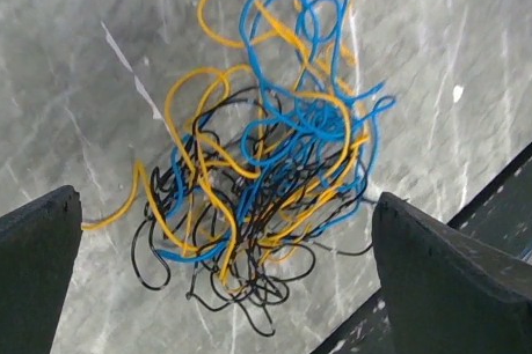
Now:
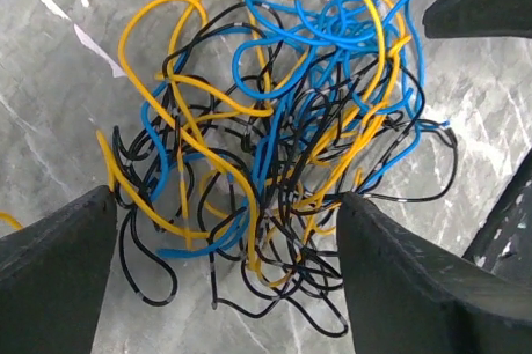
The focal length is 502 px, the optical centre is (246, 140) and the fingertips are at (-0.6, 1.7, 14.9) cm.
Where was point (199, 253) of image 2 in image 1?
[189, 261]
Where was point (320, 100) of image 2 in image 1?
[294, 166]
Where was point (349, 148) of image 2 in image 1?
[308, 206]
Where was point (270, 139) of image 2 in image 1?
[254, 188]
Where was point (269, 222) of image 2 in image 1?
[239, 248]
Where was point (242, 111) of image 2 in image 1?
[239, 171]
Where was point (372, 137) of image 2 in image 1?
[326, 201]
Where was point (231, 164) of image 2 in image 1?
[223, 201]
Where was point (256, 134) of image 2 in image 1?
[244, 183]
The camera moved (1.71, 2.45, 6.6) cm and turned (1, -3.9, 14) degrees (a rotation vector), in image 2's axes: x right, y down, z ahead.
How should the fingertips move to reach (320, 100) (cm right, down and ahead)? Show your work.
Same point in image 1: (294, 166)
Lens distortion: small
Without the rotation = (294, 166) rotated by (-1, 3.9, -14) degrees = (334, 158)
Disparity in y = 158 - 100 = 58 px
Pixels from centre = 158 - 140 = 18 px
Depth = (focal length * move down - pixels from centre * move ahead) / disparity = (502 * 2.45 - 18 * 6.6) / 58 = (1229.9 - 118.8) / 58 = 1111.1 / 58 = 19.2 cm
Right of the camera = (x - centre x) * depth / focal length = (320 - 246) * 19.2 / 502 = 2.8 cm
Down from the camera = (y - centre y) * depth / focal length = (100 - 140) * 19.2 / 502 = -1.5 cm
From the fingertips = (right, down, depth) - fingertips = (2.8, -1.5, 19.2) - (-0.6, 1.7, 14.9) = (3.4, -3.2, 4.3) cm
If I closed now, would that point be between the fingertips? no
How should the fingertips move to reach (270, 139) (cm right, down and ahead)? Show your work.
Same point in image 1: (254, 188)
Lens distortion: small
Without the rotation = (254, 188) rotated by (-1, 3.9, -14) degrees = (301, 189)
Disparity in y = 189 - 139 = 50 px
Pixels from centre = 189 - 140 = 49 px
Depth = (focal length * move down - pixels from centre * move ahead) / disparity = (502 * 2.45 - 49 * 6.6) / 50 = (1229.9 - 323.4) / 50 = 906.5 / 50 = 18.1 cm
Right of the camera = (x - centre x) * depth / focal length = (270 - 246) * 18.1 / 502 = 0.9 cm
Down from the camera = (y - centre y) * depth / focal length = (139 - 140) * 18.1 / 502 = 0.0 cm
From the fingertips = (right, down, depth) - fingertips = (0.9, 0.0, 18.1) - (-0.6, 1.7, 14.9) = (1.5, -1.7, 3.2) cm
If I closed now, would that point be between the fingertips? no
